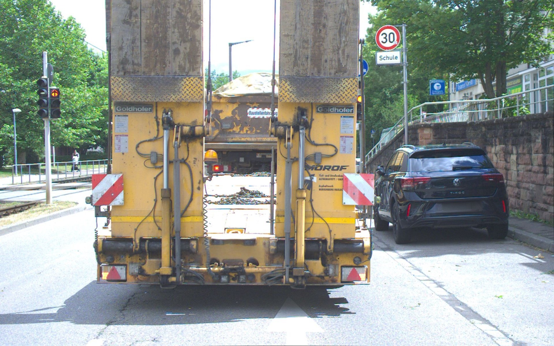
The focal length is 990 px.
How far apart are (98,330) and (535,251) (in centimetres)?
779

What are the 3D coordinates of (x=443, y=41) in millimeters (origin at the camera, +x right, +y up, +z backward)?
(4320, 3263, -25426)

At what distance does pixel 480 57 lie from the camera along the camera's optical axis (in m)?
25.4

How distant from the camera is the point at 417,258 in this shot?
14.0 meters

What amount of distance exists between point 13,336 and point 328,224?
2.90 m

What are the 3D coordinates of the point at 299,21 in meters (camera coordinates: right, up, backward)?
(0.22, 1.31, -8.80)

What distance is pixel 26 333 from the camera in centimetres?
823

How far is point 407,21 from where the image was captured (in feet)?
93.1

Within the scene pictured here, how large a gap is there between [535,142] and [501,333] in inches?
387

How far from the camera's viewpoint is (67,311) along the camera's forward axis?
9.22 metres

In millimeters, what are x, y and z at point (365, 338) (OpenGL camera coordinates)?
(781, -1451, -8535)

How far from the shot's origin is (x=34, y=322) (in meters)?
8.77

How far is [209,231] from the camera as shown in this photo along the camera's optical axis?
903 centimetres

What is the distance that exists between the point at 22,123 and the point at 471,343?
5994cm

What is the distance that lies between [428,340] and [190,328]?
79.8 inches

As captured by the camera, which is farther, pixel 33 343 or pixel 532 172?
pixel 532 172

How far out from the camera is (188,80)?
8845mm

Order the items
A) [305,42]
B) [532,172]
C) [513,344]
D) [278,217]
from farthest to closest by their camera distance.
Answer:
1. [532,172]
2. [278,217]
3. [305,42]
4. [513,344]

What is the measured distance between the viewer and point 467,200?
1513 centimetres

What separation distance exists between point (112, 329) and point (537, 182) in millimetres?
10961

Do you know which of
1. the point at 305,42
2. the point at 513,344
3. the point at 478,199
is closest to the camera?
the point at 513,344

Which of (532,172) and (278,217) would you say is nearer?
(278,217)
